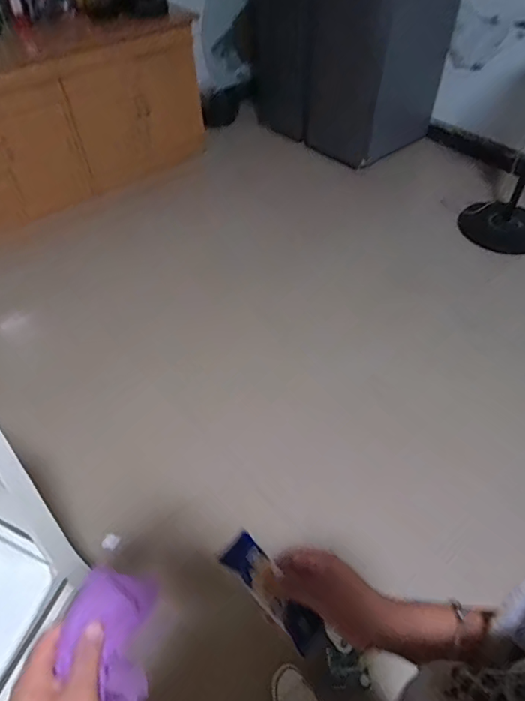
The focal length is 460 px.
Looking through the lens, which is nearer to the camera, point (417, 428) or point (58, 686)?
point (58, 686)

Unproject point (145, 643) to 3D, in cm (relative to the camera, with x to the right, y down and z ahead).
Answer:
(-31.4, 78.2, 123.2)

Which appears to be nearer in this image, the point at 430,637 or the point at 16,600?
the point at 430,637

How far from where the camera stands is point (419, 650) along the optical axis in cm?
39.8

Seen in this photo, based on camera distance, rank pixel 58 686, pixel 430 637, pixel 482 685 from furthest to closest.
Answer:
1. pixel 430 637
2. pixel 58 686
3. pixel 482 685

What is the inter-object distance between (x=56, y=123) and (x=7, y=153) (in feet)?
0.927

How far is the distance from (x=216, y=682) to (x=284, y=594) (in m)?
1.014

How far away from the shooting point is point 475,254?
7.674ft

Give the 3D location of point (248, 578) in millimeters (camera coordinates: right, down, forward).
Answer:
(-14, 224, 455)

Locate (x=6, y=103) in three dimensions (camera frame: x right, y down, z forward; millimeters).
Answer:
(-1204, -1158, 2168)

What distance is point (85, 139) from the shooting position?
2401mm

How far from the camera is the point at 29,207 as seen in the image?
2.366m

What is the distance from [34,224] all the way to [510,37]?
2.540 metres

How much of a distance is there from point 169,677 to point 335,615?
40.50 inches

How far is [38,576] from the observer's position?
1184 mm

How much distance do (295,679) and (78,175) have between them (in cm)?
241.0

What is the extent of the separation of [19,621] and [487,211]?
7.933 feet

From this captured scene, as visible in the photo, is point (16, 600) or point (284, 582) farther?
point (16, 600)

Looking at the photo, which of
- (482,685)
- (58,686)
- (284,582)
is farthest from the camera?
(284,582)

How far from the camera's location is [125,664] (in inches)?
17.23

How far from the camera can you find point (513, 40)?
2.166 m

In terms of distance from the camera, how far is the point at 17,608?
3.779 ft

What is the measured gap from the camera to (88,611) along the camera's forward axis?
0.407 meters
